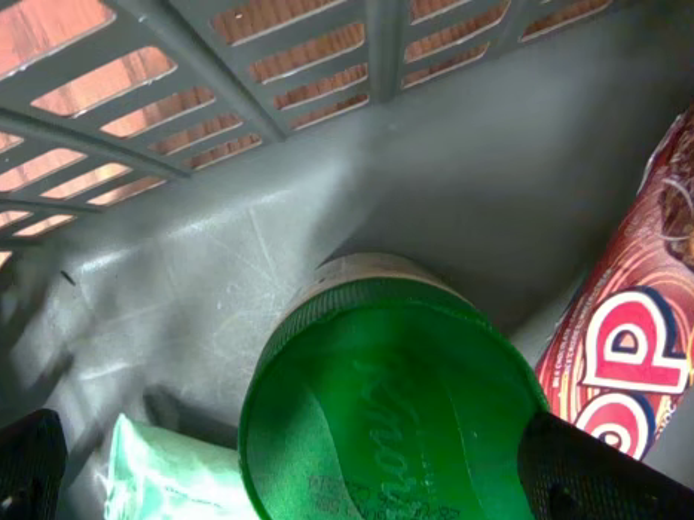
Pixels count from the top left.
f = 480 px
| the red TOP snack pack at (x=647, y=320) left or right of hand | right |
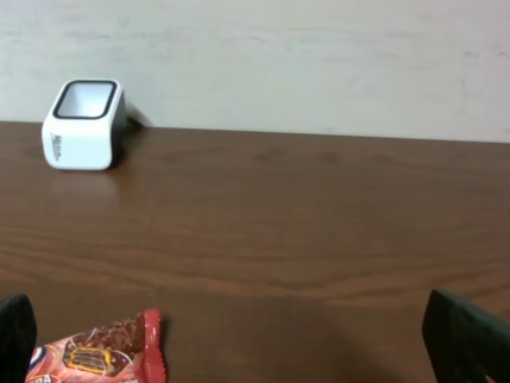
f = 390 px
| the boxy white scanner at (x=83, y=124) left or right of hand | left |
